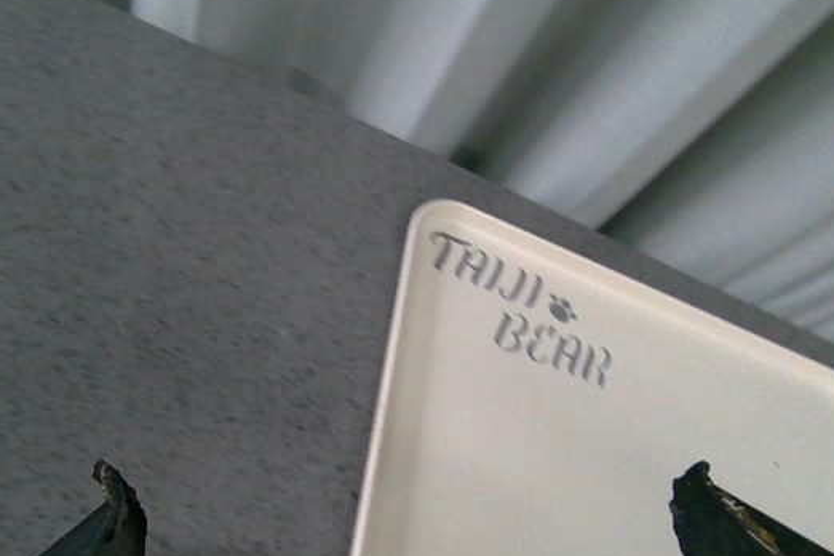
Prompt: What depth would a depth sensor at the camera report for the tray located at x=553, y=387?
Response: 38.7 centimetres.

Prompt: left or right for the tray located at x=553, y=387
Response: Right.

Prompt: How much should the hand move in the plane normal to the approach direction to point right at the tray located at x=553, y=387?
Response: Right 11.9 centimetres and down 13.4 centimetres.

